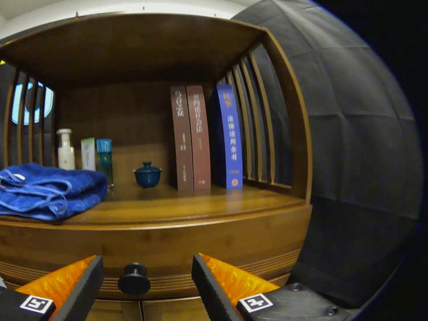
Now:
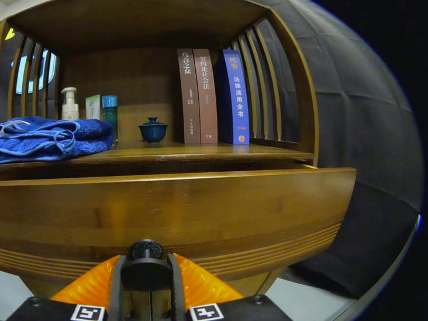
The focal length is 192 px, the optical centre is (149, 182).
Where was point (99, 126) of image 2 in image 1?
[92, 181]
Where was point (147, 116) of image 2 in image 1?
[141, 159]
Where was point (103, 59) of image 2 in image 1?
[98, 96]
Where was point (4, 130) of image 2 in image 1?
[1, 180]
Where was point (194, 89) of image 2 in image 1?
[187, 133]
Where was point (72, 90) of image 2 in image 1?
[67, 132]
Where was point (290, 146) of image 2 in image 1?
[283, 190]
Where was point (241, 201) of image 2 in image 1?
hidden
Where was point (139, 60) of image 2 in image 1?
[133, 97]
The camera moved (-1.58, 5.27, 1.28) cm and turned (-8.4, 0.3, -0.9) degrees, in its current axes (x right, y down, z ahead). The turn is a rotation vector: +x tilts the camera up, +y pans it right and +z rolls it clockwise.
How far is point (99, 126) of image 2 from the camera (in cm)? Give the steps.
Match in image 1: (92, 181)
Lens distortion: too large to triangulate
Depth ≈ 29.2 cm
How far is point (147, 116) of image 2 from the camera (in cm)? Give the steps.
Match in image 1: (141, 159)
Lens distortion: too large to triangulate
Depth ≈ 52.4 cm
